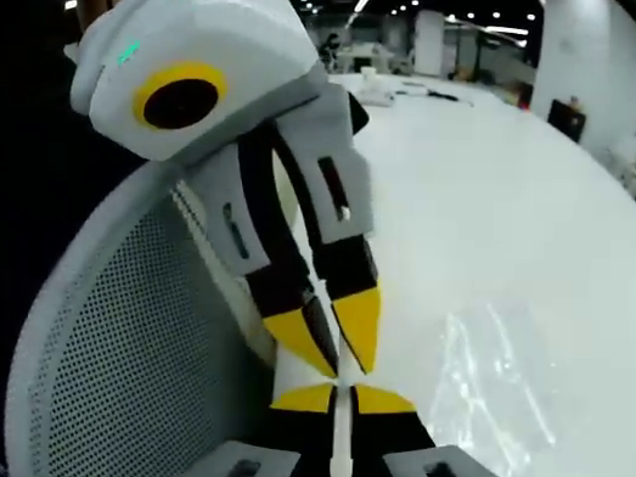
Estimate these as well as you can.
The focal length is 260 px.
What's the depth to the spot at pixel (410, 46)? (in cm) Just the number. 384
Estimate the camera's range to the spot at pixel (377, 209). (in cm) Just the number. 33
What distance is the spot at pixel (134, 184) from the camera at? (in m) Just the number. 0.16
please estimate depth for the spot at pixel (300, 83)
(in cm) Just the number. 8
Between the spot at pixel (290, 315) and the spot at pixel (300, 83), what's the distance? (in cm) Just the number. 11
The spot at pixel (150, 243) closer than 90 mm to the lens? no
